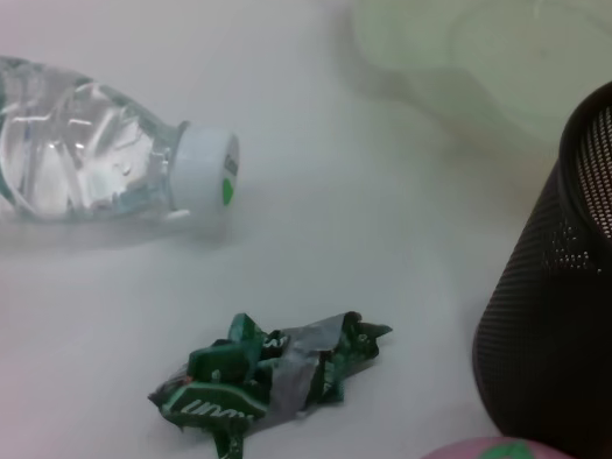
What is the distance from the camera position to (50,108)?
0.808 feet

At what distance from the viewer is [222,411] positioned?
0.693 feet

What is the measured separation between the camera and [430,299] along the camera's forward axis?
264mm

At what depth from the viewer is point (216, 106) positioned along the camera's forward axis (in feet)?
1.061

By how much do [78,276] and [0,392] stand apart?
49 millimetres

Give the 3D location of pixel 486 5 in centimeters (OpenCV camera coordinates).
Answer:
(9.4, -11.6, 36.7)

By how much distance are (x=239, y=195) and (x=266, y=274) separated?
1.61 inches

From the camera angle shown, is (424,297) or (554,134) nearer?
(424,297)

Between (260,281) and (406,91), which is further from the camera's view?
(406,91)

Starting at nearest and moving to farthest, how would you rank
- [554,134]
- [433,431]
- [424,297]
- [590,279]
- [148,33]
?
[590,279]
[433,431]
[424,297]
[554,134]
[148,33]

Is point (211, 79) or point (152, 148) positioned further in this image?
point (211, 79)

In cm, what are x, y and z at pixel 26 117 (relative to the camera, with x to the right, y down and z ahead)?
(-9.5, -3.8, 24.4)

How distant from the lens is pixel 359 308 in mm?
261

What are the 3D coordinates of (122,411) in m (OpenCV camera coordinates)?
(-0.060, 0.060, 0.235)

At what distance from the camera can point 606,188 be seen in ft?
0.662

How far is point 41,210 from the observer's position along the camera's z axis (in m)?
0.251

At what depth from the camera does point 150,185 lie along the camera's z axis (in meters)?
0.251

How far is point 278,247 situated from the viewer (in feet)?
0.909

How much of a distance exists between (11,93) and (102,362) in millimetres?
97

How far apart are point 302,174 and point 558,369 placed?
14.4 centimetres

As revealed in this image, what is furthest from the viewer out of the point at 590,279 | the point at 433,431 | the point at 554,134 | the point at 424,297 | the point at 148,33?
the point at 148,33

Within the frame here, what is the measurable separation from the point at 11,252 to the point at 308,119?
13.6 cm
